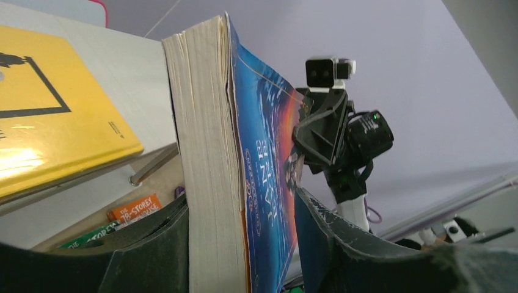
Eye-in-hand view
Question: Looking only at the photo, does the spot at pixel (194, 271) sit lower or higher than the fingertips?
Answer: Lower

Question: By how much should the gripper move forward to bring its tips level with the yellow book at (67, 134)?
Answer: Approximately 7.6 centimetres

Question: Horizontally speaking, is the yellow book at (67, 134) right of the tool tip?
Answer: No

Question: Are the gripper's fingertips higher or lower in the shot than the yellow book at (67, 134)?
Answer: Lower

